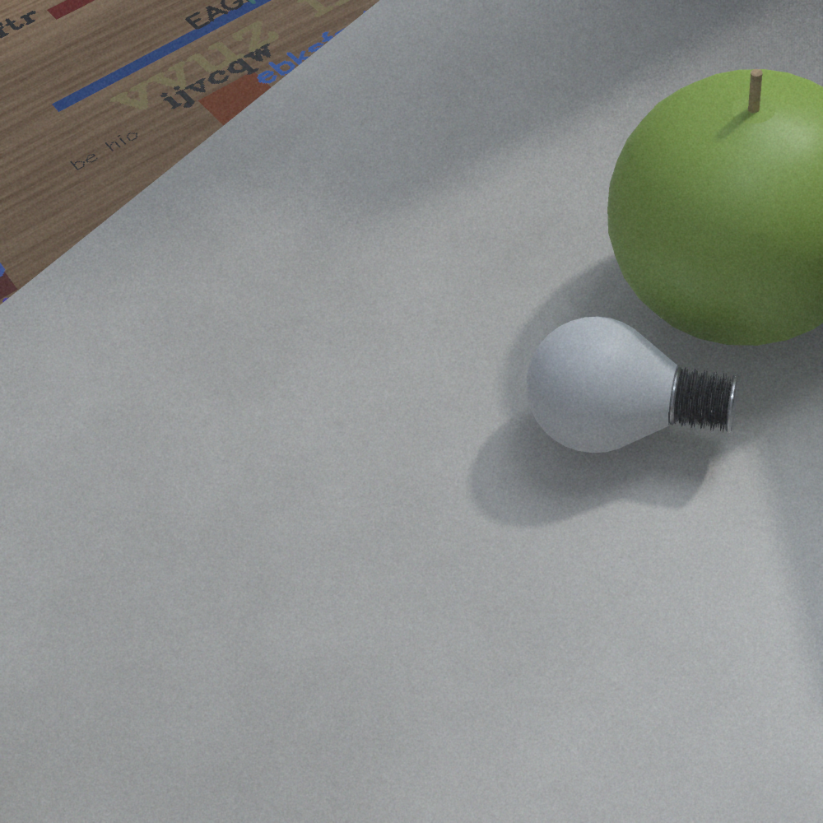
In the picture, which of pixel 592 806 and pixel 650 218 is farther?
pixel 650 218

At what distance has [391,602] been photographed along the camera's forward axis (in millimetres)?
308

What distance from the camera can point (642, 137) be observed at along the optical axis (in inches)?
12.40

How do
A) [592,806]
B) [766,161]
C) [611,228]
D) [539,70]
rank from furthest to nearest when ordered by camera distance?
[539,70] > [611,228] > [766,161] > [592,806]

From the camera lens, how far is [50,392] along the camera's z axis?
0.362 metres

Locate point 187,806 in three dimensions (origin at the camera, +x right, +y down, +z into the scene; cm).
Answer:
(-4.7, 8.3, 28.5)

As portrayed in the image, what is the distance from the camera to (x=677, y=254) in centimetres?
30.4

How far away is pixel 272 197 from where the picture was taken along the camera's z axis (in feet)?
1.302

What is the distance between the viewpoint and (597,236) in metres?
0.369

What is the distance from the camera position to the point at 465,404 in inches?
13.38

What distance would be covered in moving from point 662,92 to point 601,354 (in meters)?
0.131

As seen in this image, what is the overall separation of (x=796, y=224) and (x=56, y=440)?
0.624ft

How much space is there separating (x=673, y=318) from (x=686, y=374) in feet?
0.057

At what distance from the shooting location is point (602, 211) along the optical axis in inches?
14.75

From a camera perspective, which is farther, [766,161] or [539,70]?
[539,70]

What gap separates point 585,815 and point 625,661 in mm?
35

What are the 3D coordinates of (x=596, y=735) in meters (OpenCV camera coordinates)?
(0.038, 0.067, 0.282)
